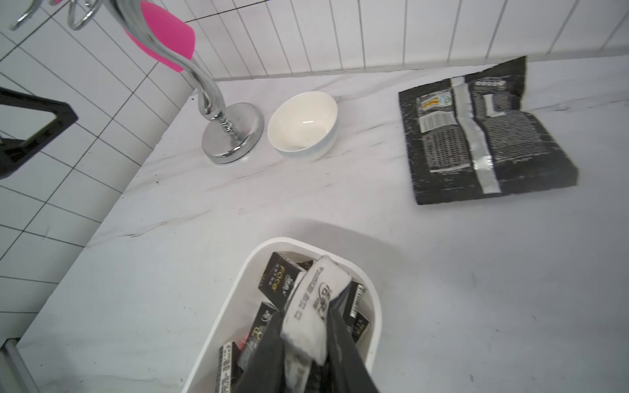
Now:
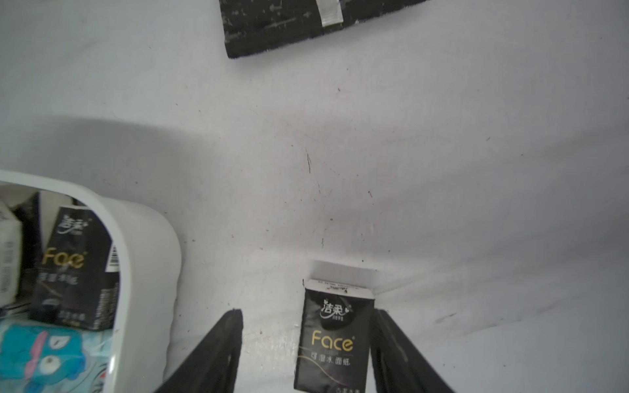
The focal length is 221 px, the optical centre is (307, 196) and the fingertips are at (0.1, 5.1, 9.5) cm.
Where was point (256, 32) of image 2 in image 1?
[436, 192]
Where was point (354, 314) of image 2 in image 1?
out of view
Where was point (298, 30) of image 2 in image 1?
[465, 194]
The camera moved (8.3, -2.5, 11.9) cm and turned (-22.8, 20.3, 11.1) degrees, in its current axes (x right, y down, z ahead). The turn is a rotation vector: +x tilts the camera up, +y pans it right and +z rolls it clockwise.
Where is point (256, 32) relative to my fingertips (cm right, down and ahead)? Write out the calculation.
Same point in image 1: (436, 192)
Lens distortion: small
With the camera's turn undone = (436, 192) rotated by (22.8, -20.3, -11.1) degrees = (342, 87)
Shift in x = 342 - 256 = 86 px
Pixels from centre = 342 - 307 = 35 px
Depth = (focal length * move right - pixels from centre * move ahead) / shift = (221 * 8.3 - 35 * 11.9) / 86 = (1834.3 - 416.5) / 86 = 1417.8 / 86 = 16.5 cm
Right of the camera: about -3.8 cm
Down from the camera: about -11.5 cm
From the fingertips = (right, down, depth) - fingertips = (-3.8, -11.5, 16.5) - (0.1, 5.1, 9.5) = (-3.9, -16.6, 7.0) cm
Would closing now pinch that exact spot? no
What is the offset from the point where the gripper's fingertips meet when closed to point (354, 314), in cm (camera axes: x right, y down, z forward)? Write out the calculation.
Same point in image 1: out of view, so can't triangulate
Depth: about 14.0 cm
Right of the camera: about 3.0 cm
Down from the camera: about 7.0 cm
From the fingertips = (right, down, depth) - fingertips = (3.0, 7.0, 14.0) - (0.1, 5.1, 9.5) = (2.9, 1.9, 4.5) cm
Would closing now pinch that exact spot? no
